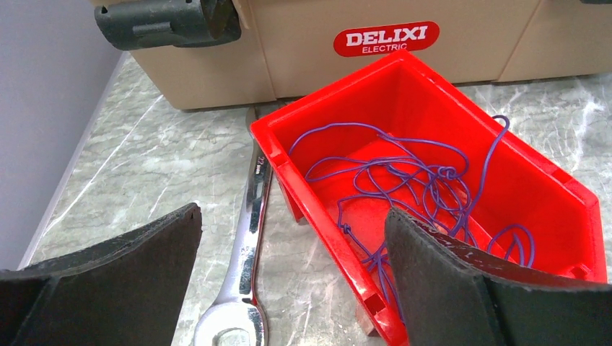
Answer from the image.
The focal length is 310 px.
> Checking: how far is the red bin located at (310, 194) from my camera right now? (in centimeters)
16.7
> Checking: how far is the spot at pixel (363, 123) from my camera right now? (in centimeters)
23.4
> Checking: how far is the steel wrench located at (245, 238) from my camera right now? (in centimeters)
23.3
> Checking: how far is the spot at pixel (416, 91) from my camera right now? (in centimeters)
21.1
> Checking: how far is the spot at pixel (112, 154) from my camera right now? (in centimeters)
29.9
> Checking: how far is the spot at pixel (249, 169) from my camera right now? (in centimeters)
27.1
